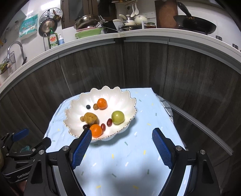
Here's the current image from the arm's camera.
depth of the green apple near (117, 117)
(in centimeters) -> Around 31.5 cm
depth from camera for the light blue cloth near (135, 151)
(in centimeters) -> Around 25.3 cm
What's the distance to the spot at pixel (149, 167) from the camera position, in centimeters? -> Around 20.4 cm
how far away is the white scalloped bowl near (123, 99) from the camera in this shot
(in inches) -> Around 15.7 in
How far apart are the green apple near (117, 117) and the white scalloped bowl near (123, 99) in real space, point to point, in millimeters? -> Around 107 mm
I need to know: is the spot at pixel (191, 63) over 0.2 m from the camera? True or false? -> True
